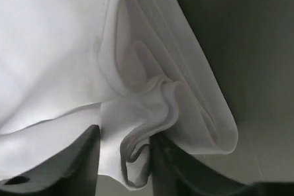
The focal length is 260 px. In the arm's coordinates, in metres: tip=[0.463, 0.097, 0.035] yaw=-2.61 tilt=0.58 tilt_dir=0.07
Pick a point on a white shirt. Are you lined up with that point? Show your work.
White shirt: at (138, 132)
Where the gripper would land: (124, 128)
Offset right in the image ≈ 0.014 m
Offset up in the image ≈ 0.015 m
Image right, in the arm's axes = (cos(yaw), sin(yaw)) = (cos(-2.61), sin(-2.61)) = (-0.862, -0.507)
Image up, in the arm's axes = (-sin(yaw), cos(yaw)) = (0.507, -0.862)
Move = offset right * image right + offset up * image up = 0.014 * (-0.862, -0.507) + 0.015 * (0.507, -0.862) = (-0.004, -0.020) m
Goal = tip + move = (0.463, 0.097) + (-0.004, -0.020) = (0.459, 0.077) m
Distance to move = sqrt((-0.004)^2 + (-0.020)^2) = 0.02040 m
Lined up (within 0.02 m)? 0.02040 >= 0.02, so no
